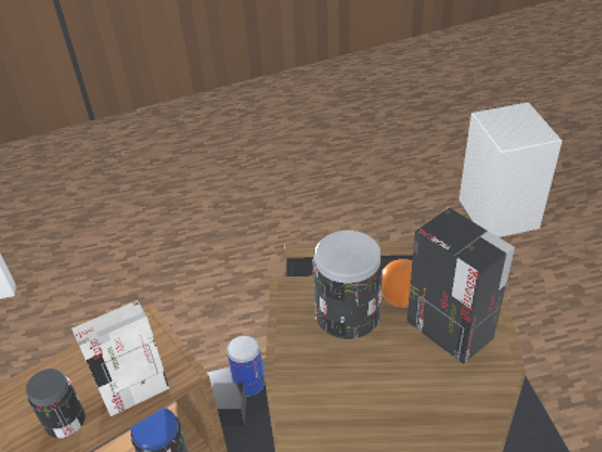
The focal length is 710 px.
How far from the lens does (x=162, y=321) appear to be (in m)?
1.194

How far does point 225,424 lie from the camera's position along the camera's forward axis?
4.549 ft

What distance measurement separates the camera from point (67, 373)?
1124 mm

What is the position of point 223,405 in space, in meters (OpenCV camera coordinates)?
(-0.150, 0.347, 1.354)

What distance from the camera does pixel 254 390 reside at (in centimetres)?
142.5

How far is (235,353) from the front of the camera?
4.491 ft

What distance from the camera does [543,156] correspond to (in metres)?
2.826

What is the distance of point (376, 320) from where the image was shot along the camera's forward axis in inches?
36.64

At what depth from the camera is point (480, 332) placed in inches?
34.52

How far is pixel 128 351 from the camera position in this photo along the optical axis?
998 millimetres
